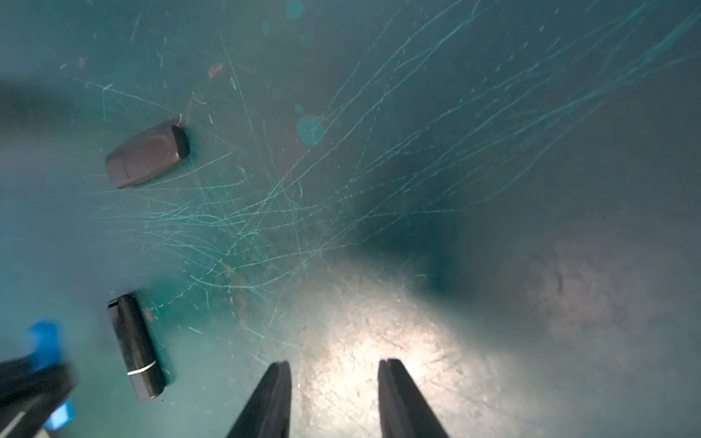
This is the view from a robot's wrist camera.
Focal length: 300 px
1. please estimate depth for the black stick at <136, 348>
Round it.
Its depth is about 17 centimeters.
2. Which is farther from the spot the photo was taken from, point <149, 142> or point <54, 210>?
Point <54, 210> sits farther back.
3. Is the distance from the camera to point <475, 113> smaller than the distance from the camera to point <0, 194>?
yes
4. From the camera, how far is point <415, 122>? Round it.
Around 12 centimeters.
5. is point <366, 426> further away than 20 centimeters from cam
no
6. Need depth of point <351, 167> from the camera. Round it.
Roughly 12 centimeters from the viewpoint.
